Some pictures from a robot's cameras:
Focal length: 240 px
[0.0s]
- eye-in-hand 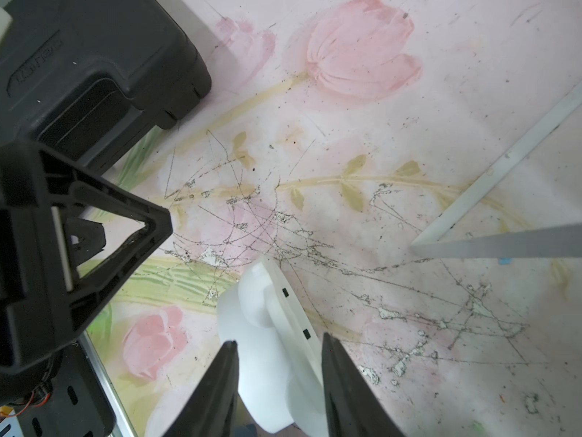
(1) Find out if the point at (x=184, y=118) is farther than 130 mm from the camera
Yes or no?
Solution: Yes
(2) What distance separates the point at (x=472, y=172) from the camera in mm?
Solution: Approx. 213 mm
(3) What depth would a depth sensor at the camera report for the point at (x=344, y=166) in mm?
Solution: Approx. 224 mm
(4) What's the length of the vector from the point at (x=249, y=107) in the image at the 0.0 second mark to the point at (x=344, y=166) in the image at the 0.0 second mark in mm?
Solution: Approx. 110 mm
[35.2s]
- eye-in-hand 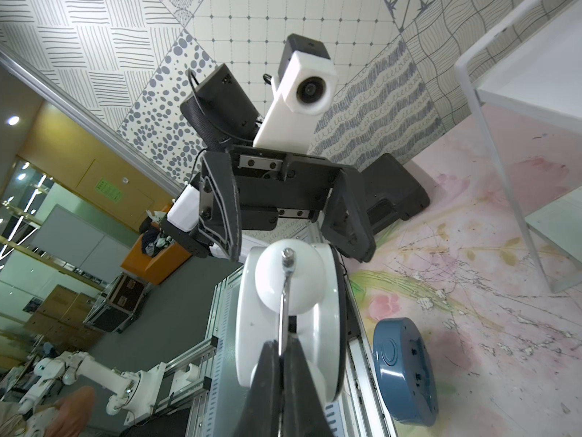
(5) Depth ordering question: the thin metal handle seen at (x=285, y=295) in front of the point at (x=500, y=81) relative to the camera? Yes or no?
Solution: Yes
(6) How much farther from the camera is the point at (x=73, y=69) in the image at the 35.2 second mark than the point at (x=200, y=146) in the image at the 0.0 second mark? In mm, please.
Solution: 301 mm
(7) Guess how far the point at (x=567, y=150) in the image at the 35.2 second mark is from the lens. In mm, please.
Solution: Approx. 441 mm
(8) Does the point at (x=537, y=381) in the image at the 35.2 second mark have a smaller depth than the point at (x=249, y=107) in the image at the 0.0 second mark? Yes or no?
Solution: No
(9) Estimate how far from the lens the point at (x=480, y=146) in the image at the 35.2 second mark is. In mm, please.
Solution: Approx. 558 mm
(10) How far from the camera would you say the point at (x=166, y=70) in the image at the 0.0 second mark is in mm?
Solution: Approx. 194 mm
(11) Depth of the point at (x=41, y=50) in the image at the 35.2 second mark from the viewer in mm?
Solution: Approx. 518 mm
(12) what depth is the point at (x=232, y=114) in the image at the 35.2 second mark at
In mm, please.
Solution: Approx. 252 mm
